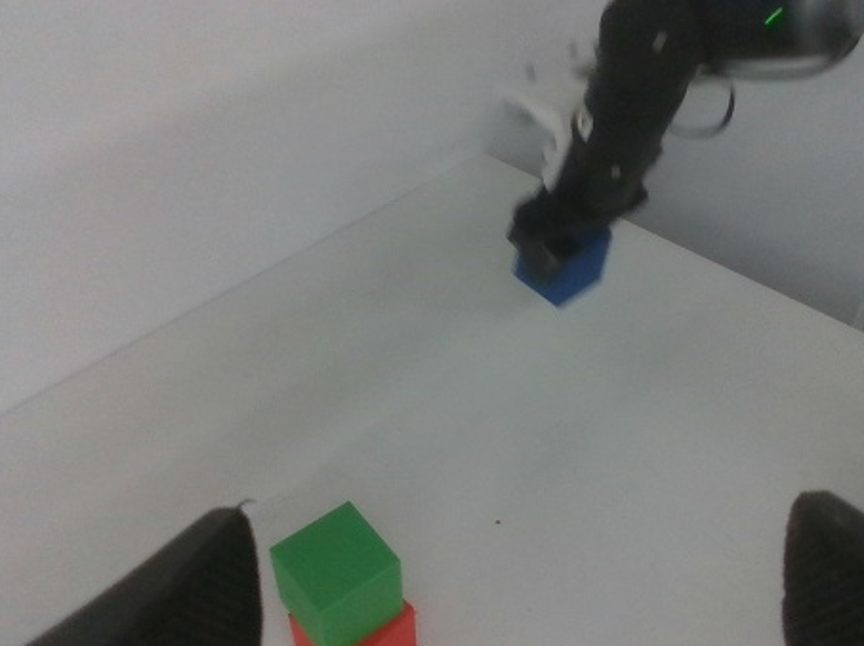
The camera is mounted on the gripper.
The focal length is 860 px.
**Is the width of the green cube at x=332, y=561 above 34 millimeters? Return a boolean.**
True

